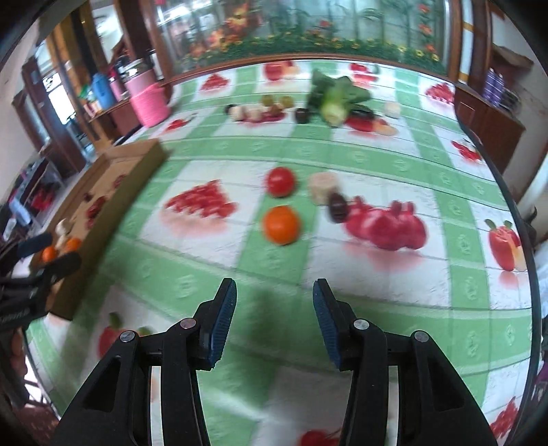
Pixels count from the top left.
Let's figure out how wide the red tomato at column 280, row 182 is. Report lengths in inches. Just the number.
1.2
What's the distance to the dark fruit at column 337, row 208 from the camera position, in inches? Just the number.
6.8
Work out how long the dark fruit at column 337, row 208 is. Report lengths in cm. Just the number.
2.9
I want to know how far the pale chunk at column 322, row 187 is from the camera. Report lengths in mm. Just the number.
182
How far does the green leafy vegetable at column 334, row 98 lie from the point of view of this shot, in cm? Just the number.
26.7
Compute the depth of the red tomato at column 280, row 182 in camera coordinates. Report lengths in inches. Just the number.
7.6
